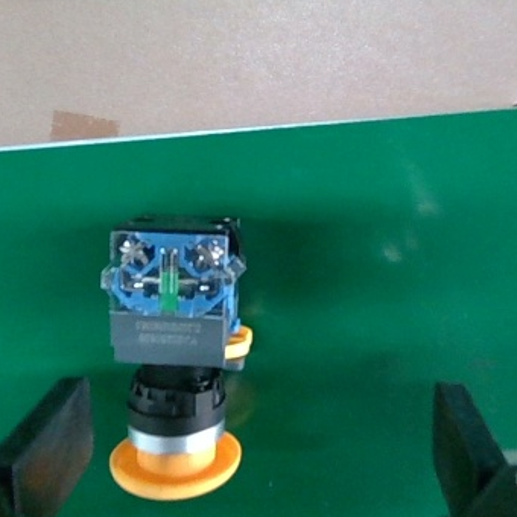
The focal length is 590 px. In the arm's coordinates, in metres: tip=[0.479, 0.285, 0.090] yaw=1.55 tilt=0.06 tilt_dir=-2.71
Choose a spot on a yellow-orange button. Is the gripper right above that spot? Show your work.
Yellow-orange button: at (177, 370)
Going straight down, the gripper lands at: (274, 364)
Gap right in the picture: about -0.023 m
Gap up in the picture: about 0.010 m
Picture right, in the arm's axes = (cos(yaw), sin(yaw)) = (cos(1.55), sin(1.55)) = (0.021, 1.000)
Picture up, in the arm's axes = (-sin(yaw), cos(yaw)) = (-1.000, 0.021)
Move = gap right * picture right + gap up * picture up = -0.023 * (0.021, 1.000) + 0.010 * (-1.000, 0.021) = (-0.010, -0.023) m
Goal = tip + move = (0.479, 0.285) + (-0.010, -0.023) = (0.469, 0.262) m
Distance to move = sqrt((-0.010)^2 + (-0.023)^2) = 0.025 m
Lined up (within 0.02 m)? 0.025 >= 0.02, so no
